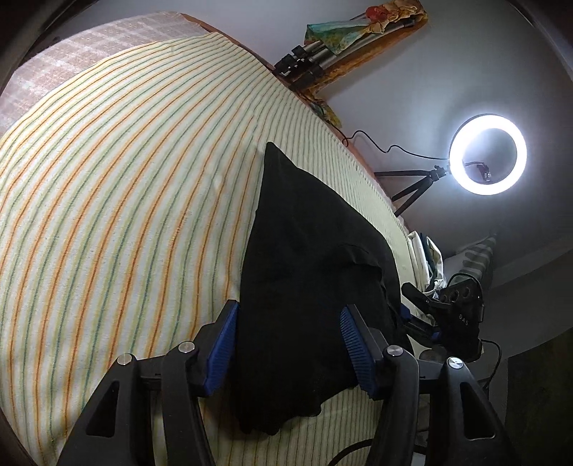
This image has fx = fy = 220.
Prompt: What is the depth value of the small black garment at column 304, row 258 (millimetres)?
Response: 163 mm.

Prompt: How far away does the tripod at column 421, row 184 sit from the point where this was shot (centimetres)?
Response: 53.5 cm.

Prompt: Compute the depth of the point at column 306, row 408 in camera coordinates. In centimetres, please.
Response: 11.7 cm.

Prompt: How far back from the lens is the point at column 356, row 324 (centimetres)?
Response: 9.2 cm.

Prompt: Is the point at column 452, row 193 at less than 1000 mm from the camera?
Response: Yes.

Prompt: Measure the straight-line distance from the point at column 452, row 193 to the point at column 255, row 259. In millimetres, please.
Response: 749 mm.

